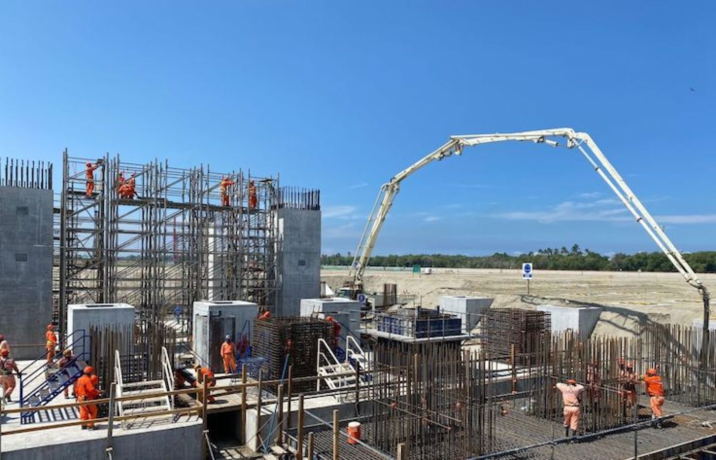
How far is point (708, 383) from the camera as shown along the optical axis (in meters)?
15.8

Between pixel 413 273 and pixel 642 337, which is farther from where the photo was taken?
pixel 413 273

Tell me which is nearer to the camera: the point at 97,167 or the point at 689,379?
the point at 689,379

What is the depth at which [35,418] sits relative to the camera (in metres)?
12.1

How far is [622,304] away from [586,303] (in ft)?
15.0

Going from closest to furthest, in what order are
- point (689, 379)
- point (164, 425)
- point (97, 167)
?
point (164, 425) → point (689, 379) → point (97, 167)

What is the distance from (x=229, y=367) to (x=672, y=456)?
11146 mm

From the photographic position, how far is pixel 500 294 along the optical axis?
41500 millimetres

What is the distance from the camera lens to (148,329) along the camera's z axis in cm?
1434

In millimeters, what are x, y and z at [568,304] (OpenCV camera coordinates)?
(11651, 4140, 30672)

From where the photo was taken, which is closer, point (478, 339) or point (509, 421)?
point (509, 421)

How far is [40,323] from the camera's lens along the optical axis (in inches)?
772

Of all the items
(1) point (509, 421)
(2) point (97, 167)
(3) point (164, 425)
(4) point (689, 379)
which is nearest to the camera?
(3) point (164, 425)

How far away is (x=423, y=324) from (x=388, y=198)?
693 inches

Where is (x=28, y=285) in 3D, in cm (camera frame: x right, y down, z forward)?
(-1154, 192, 1939)

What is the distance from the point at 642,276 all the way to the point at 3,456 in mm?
66215

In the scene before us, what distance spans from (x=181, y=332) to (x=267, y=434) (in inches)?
489

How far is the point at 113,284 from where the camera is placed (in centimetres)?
2234

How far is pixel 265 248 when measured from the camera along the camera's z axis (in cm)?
2698

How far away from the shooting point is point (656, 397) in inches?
528

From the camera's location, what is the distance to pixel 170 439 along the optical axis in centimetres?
1121

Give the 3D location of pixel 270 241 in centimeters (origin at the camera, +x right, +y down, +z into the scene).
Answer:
(-423, 54, 2672)

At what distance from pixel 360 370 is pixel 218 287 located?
12219mm
